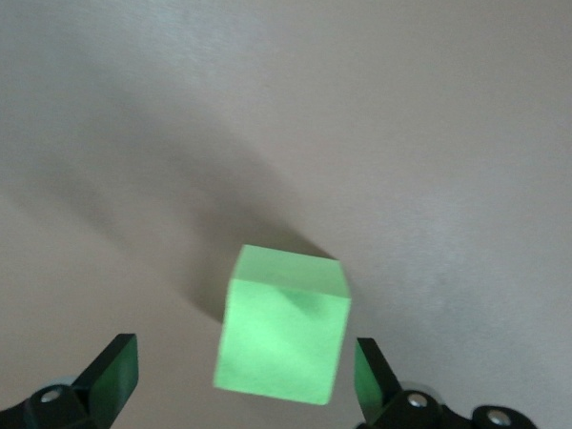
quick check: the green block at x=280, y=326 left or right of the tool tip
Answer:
right
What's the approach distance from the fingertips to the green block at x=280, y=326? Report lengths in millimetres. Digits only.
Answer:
9
